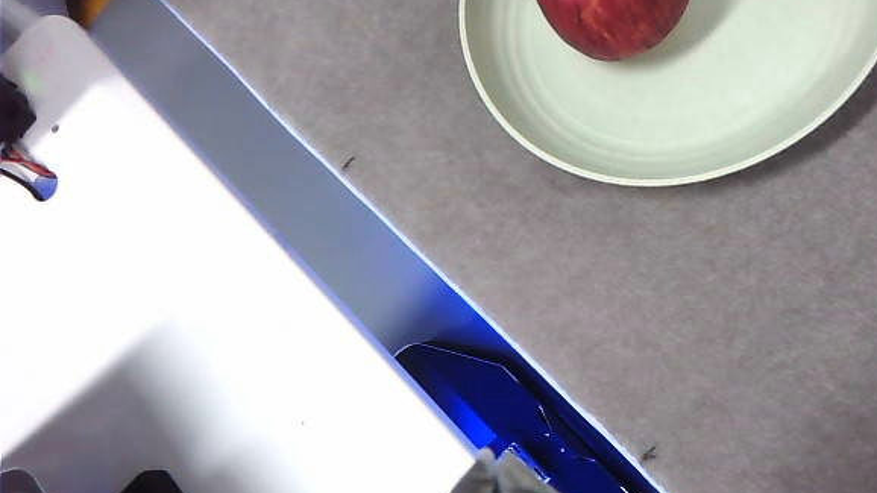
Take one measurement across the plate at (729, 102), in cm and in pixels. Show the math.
Physical size ≈ 17.4 cm
Opposite edges: (474, 84), (861, 84)
Apparent size = 861 − 474 = 387 px
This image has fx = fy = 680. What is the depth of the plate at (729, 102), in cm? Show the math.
Depth = focal length × physical size / apparent size = 680 × 17.4 / 387 = 30.6 cm
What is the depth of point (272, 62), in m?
0.394
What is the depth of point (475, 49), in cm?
35.1
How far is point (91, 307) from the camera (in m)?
0.401
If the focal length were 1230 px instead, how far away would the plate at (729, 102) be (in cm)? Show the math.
Depth = focal length × physical size / apparent size = 1230 × 17.4 / 387 = 55.3 cm
